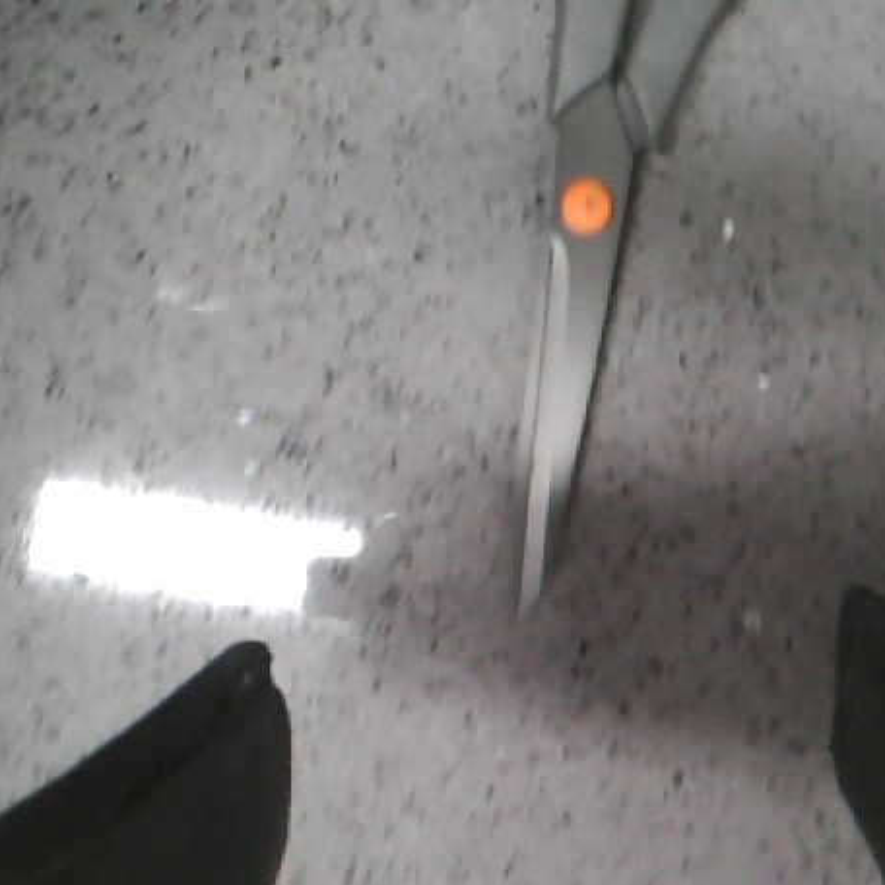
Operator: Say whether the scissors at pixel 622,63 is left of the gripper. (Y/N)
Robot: N.
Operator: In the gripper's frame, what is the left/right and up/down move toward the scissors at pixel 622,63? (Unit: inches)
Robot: 0.4 in right and 2.9 in up.
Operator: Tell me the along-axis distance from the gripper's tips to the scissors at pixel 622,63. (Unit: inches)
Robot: 4.2 in.
